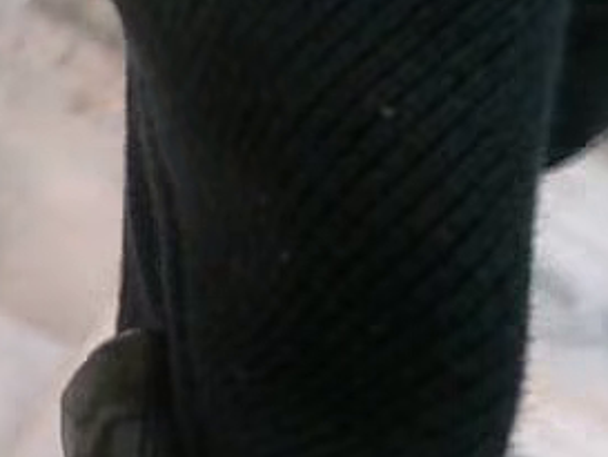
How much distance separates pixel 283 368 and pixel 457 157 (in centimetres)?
1.7

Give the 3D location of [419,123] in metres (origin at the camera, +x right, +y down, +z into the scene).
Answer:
(0.007, -0.006, 0.058)

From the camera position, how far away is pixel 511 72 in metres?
0.059

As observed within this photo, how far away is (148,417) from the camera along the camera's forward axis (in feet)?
0.219

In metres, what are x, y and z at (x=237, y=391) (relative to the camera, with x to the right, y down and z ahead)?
(-0.005, 0.011, 0.062)

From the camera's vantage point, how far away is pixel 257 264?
61 mm

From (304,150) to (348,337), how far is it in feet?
0.040

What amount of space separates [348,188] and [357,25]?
0.010m

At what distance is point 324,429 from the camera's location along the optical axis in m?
0.059

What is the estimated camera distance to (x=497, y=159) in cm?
5.8

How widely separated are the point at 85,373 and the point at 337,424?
30mm

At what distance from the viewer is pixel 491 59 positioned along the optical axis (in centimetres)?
5.9

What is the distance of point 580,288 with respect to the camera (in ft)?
3.205

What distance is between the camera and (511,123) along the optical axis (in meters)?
0.059

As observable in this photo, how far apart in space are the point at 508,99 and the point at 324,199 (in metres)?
0.013

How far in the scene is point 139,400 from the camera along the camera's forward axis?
69 mm

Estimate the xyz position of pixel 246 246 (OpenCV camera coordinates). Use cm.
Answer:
(-0.4, 0.1, 6.1)

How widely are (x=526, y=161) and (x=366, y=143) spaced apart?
0.033 ft
